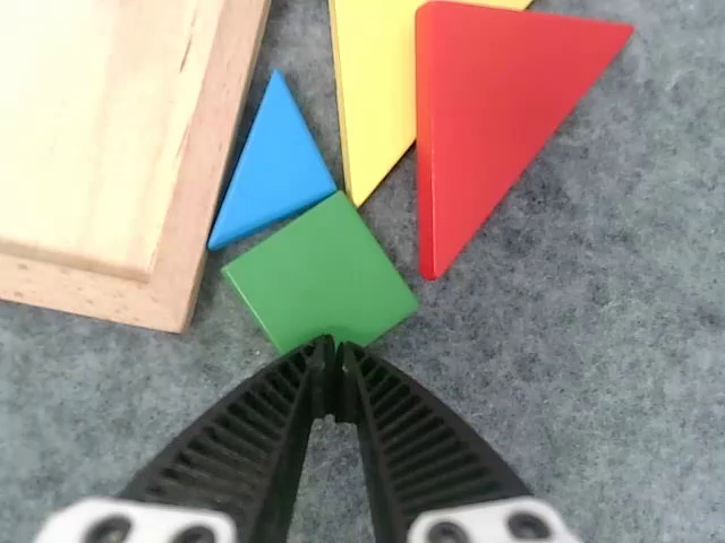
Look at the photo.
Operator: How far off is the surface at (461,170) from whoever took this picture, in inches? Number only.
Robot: 5.1
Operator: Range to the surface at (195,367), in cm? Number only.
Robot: 12.9
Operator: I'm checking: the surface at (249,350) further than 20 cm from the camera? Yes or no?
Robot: No.
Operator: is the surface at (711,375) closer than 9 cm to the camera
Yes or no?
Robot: No.
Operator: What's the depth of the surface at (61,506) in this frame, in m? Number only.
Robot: 0.124
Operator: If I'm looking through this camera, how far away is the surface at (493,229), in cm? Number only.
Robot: 14.6
